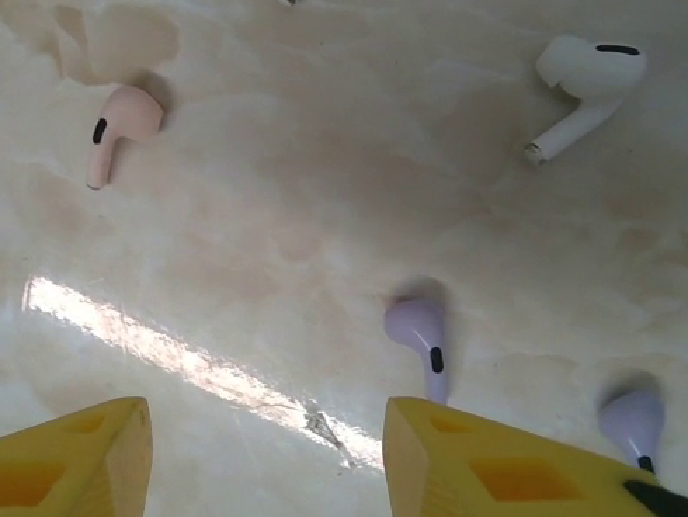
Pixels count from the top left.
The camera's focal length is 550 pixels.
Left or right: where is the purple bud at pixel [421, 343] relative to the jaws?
right
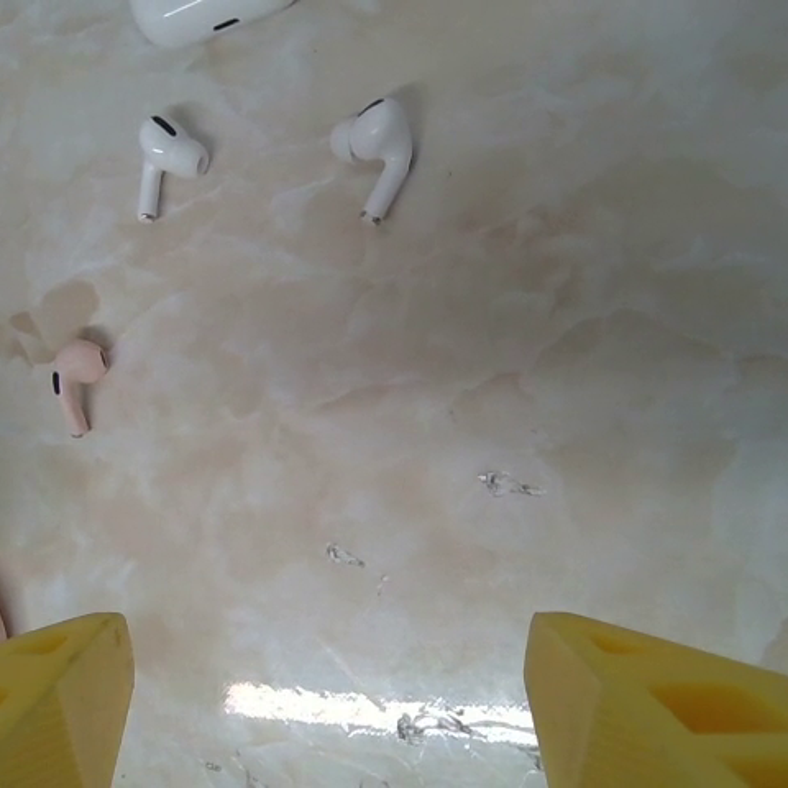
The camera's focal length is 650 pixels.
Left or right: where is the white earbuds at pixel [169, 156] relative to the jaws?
left
